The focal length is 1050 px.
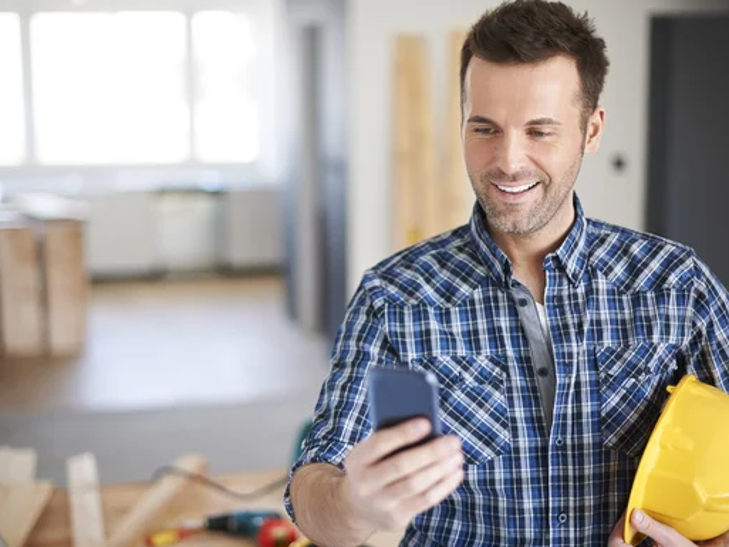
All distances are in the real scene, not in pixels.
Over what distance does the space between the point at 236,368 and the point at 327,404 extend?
467 centimetres

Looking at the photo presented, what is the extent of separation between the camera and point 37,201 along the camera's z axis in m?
7.62

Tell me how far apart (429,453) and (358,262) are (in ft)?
14.0

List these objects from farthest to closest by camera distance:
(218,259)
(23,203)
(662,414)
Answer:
(218,259)
(23,203)
(662,414)

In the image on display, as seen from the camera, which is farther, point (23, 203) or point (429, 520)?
point (23, 203)

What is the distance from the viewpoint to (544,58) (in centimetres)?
142

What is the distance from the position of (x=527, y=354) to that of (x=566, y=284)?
118mm

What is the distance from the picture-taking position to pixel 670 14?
5.40 m

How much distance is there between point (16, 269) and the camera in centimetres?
641

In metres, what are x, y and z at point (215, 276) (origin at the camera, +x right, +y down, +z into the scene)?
(-1.32, 0.03, 9.29)

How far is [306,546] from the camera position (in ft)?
6.47

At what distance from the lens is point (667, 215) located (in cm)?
564

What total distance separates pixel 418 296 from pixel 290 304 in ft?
19.2

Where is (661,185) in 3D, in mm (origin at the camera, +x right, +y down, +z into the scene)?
(1574, -467, 5624)

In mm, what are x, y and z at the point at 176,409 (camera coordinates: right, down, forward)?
(-941, 684, 5271)

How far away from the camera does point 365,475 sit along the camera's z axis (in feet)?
3.54

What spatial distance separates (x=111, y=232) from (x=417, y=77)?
458cm

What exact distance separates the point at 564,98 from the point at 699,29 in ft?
14.4

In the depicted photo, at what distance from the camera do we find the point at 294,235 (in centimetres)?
702

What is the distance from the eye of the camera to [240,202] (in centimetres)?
903

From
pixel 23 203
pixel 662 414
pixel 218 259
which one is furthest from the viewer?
pixel 218 259

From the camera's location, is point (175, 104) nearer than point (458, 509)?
No

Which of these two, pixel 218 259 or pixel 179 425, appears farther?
pixel 218 259
